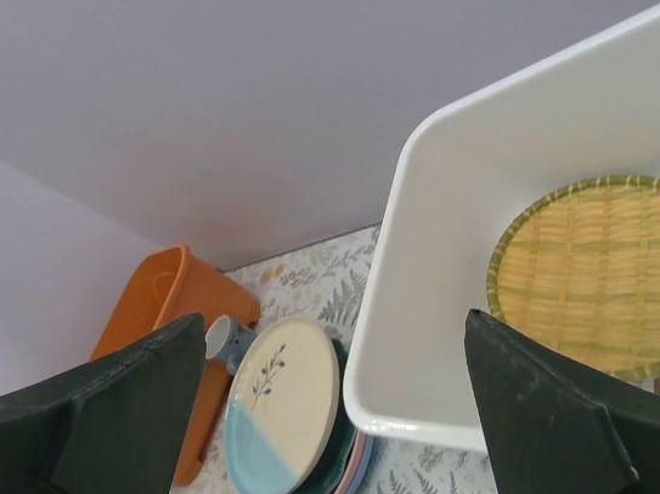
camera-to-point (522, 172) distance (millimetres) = 434
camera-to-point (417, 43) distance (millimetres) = 427
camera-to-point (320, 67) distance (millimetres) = 483
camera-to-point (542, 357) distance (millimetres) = 101
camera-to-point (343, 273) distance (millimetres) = 711
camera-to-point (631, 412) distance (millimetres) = 70
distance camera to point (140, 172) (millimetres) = 782
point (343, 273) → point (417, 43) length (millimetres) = 365
